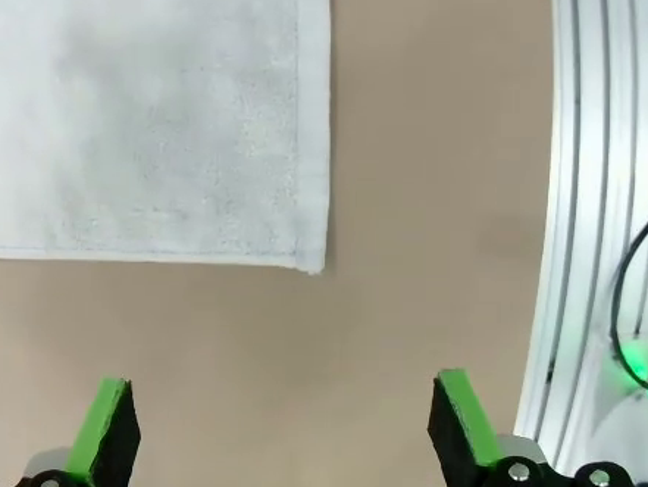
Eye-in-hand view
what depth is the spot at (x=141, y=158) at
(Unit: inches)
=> Looks like 11.5 in.
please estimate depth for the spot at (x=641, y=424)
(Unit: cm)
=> It's about 41.9 cm away.
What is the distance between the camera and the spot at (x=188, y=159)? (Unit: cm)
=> Maybe 29.2 cm.
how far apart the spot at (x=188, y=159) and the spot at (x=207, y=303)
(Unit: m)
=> Looks like 0.086 m.
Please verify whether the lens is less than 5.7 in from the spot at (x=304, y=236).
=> no
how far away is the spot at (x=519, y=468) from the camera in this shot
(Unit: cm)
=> Roughly 9.7 cm.
